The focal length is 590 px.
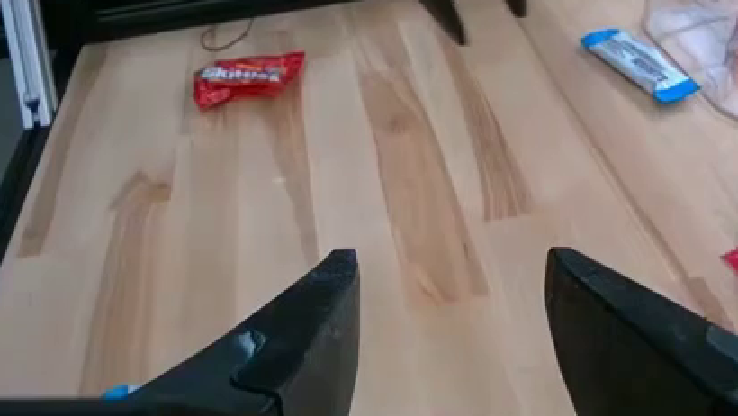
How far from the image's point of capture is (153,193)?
0.388 m

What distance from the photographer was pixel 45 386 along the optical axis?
0.996ft

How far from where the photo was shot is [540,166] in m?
0.363

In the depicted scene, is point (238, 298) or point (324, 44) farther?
point (324, 44)

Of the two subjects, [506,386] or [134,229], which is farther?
[134,229]

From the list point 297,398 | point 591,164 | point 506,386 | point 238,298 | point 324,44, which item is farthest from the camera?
point 324,44

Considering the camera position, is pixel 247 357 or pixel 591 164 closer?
pixel 247 357

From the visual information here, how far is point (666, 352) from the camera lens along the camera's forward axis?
66 millimetres

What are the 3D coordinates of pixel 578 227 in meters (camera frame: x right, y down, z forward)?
(0.120, 0.011, 0.327)

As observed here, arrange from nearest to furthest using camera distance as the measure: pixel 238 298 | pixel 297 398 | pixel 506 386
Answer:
pixel 297 398
pixel 506 386
pixel 238 298

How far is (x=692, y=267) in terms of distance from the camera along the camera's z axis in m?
0.301

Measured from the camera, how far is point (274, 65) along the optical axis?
45.5 centimetres

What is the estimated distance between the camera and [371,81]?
17.40 inches

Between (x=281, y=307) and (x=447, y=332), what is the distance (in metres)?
0.225

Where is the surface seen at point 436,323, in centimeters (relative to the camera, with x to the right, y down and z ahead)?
(3.5, 5.8, 30.0)

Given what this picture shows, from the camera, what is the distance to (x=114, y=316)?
1.075ft

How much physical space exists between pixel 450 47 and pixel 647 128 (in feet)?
0.541

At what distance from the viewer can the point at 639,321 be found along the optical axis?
0.074 meters

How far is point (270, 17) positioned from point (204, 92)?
12.2 centimetres

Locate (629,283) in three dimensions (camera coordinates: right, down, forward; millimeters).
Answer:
(39, 11, 86)

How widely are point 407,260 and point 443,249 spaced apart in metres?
0.021

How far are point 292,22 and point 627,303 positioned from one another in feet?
1.566

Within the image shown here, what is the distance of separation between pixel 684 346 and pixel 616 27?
449 millimetres
